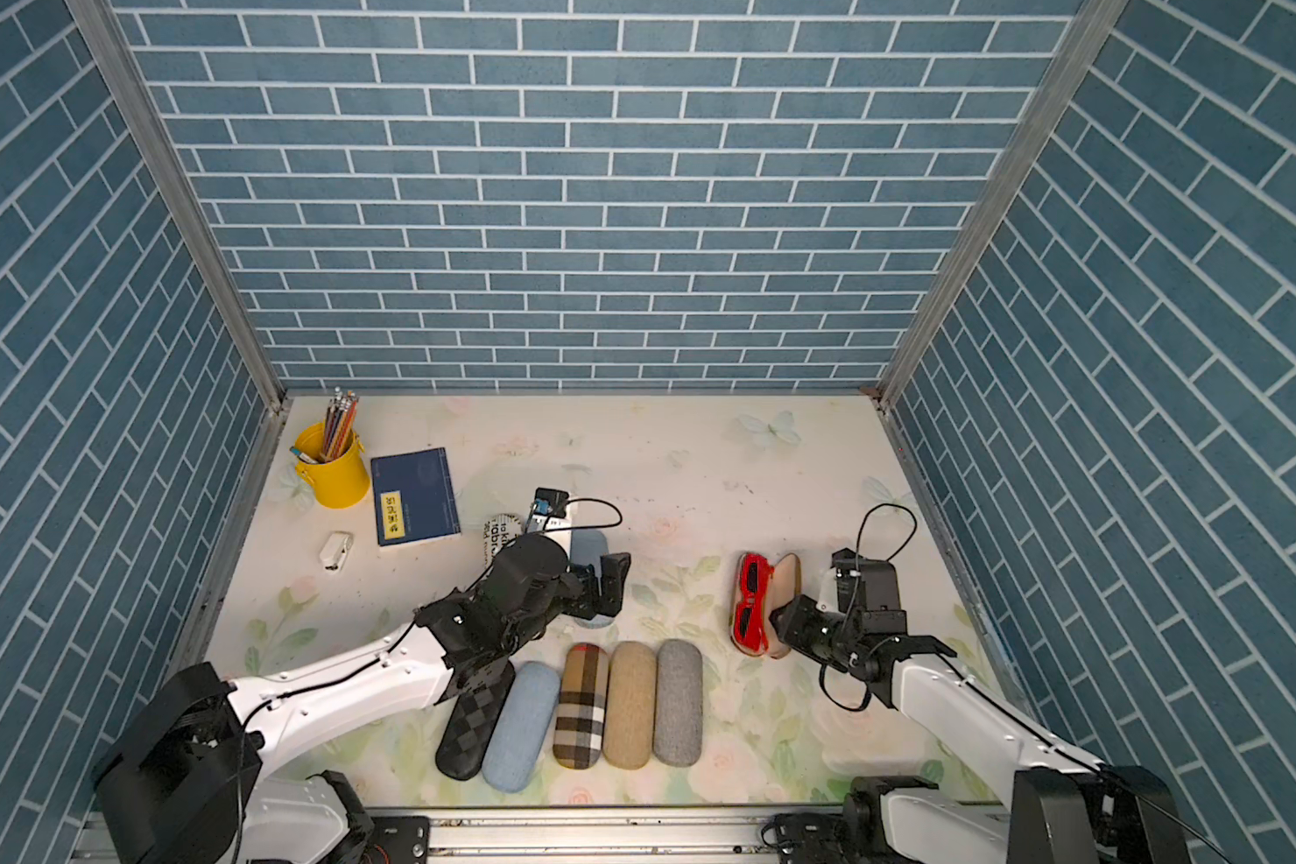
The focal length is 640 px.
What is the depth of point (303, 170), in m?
0.929
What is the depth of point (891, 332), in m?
1.165
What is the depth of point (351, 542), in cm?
101.9
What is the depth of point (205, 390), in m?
1.048
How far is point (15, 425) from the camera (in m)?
0.668
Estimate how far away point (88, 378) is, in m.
0.779
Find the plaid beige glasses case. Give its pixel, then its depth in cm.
(581, 710), 82.3 cm
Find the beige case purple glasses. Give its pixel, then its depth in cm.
(631, 714), 82.0 cm
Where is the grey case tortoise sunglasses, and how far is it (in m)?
(679, 663), 0.868 m
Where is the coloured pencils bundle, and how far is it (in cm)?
(339, 416), 98.2 cm
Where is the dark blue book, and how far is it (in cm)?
(416, 496), 107.5 cm
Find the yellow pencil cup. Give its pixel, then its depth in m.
(340, 481), 1.004 m
